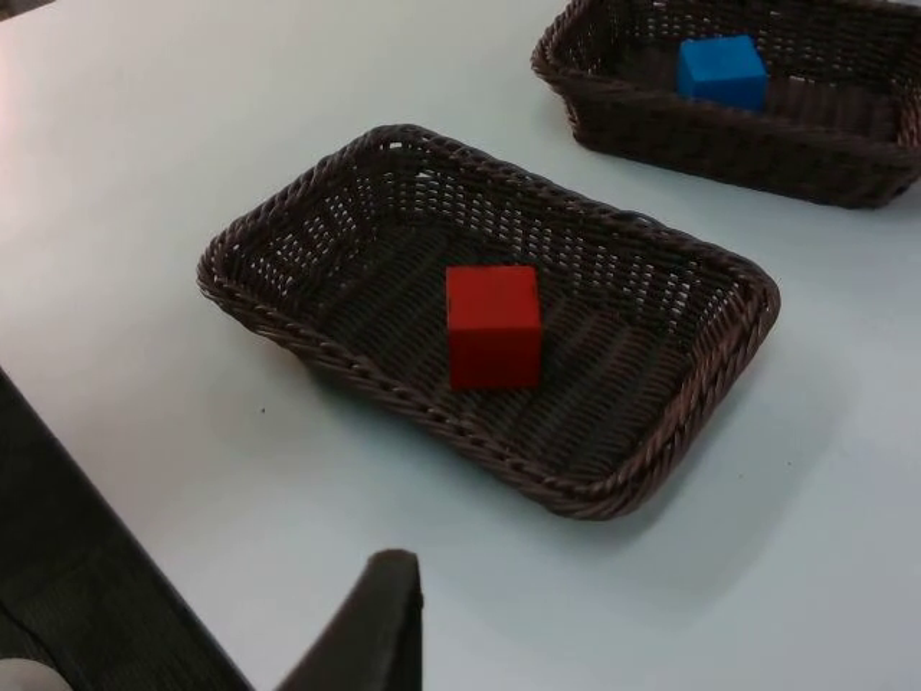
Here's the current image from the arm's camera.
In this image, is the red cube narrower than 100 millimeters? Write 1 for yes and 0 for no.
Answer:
1
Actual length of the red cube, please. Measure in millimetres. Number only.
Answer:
69
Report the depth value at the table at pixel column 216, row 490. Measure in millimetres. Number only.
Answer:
472
